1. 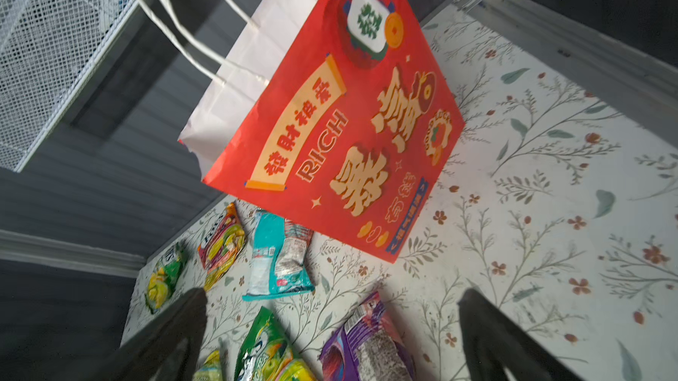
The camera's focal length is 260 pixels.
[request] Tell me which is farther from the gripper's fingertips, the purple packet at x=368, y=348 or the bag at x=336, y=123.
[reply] The purple packet
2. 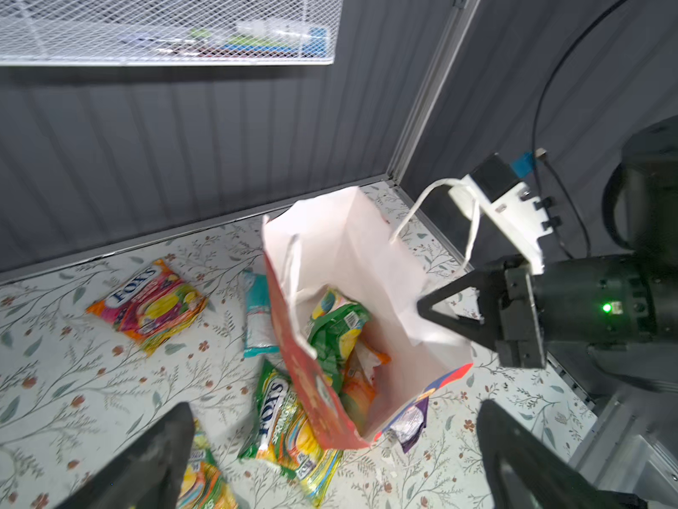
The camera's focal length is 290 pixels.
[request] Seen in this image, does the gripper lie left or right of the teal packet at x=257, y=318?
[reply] Right
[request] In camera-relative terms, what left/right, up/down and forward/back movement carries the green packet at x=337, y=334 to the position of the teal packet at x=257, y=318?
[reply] 138mm to the left, 1mm up, 102mm forward
